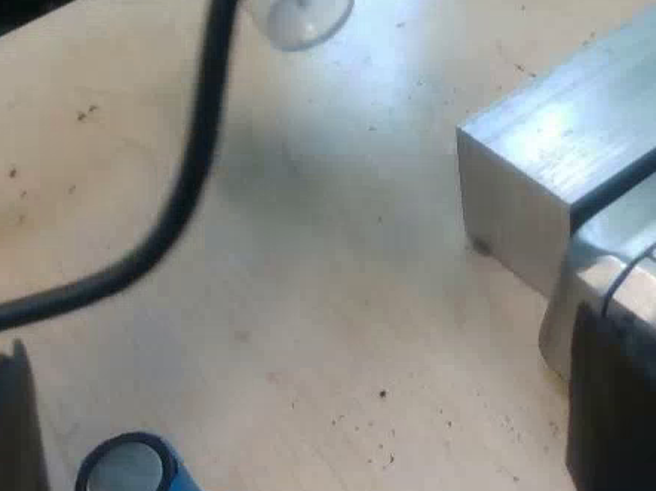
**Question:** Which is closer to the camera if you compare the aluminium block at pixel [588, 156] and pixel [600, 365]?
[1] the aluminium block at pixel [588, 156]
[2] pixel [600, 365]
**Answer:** 2

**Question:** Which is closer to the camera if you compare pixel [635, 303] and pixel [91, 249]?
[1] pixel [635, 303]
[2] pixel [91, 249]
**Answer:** 1

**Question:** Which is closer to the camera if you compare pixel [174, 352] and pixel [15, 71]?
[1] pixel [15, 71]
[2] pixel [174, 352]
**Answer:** 2

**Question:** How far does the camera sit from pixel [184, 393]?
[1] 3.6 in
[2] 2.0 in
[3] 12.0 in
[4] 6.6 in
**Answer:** 3

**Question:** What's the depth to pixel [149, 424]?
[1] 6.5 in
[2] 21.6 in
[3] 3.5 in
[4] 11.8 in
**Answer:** 4

